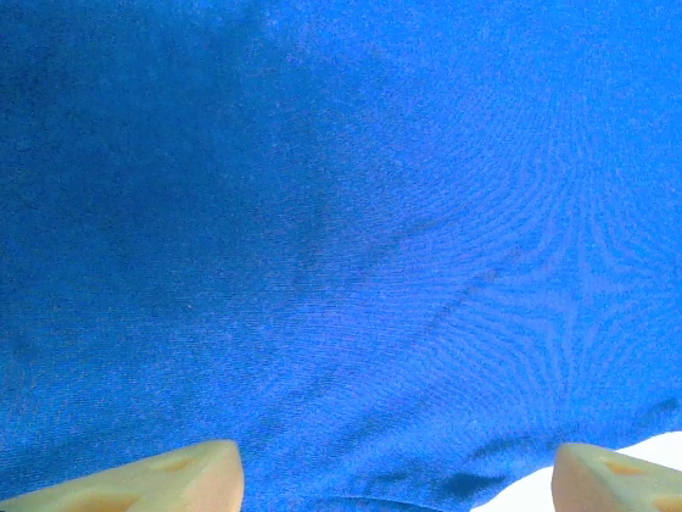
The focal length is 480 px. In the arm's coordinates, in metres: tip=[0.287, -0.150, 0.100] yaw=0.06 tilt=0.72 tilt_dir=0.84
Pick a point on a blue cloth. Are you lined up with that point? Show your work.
Blue cloth: at (396, 246)
Where the gripper would land if lowered straight down: (268, 390)
Error right in the image ≈ 0.051 m
Error up in the image ≈ 0.053 m
Image right, in the arm's axes = (cos(yaw), sin(yaw)) = (cos(0.06), sin(0.06)) = (0.998, 0.060)
Image up, in the arm's axes = (-sin(yaw), cos(yaw)) = (-0.060, 0.998)
Move = error right × image right + error up × image up = 0.051 × (0.998, 0.060) + 0.053 × (-0.060, 0.998) = (0.048, 0.056) m
New position = tip + move = (0.287, -0.150) + (0.048, 0.056) = (0.335, -0.094) m
Length of the move = √(0.048² + 0.056²) = 0.074 m
Lined up (within 0.02 m)? 0.074 ≥ 0.02, so no
